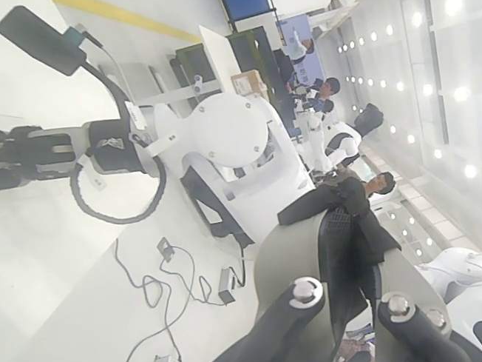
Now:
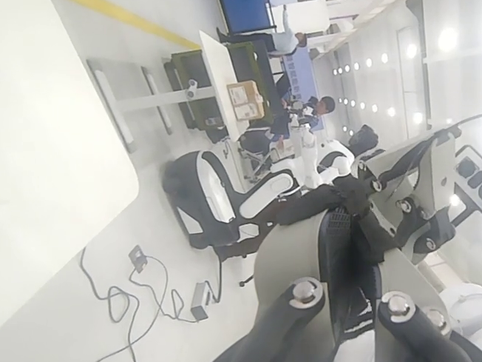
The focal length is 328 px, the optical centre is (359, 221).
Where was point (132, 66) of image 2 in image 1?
[140, 66]
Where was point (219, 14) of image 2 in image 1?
[218, 3]
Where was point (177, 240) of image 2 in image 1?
[199, 230]
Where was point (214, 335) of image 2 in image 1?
[241, 317]
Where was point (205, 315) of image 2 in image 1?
[232, 298]
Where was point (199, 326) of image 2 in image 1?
[228, 308]
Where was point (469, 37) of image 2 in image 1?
out of view
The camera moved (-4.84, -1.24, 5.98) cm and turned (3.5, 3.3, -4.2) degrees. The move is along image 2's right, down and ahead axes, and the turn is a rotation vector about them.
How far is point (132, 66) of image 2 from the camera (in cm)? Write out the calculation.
Same point in image 1: (140, 66)
Lens distortion: small
With the camera's turn undone = (140, 66) rotated by (-3.5, -3.3, 4.2) degrees = (130, 68)
Shift in x = 130 − 132 = -2 px, too small to triangulate
Depth by eye ≈ 220.8 cm
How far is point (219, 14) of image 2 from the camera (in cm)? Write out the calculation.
Same point in image 1: (218, 3)
Lens distortion: small
With the camera's turn undone = (218, 3) rotated by (-3.5, -3.3, 4.2) degrees = (217, 16)
Shift in x = 217 − 219 = -2 px, too small to triangulate
Depth by eye ≈ 557.2 cm
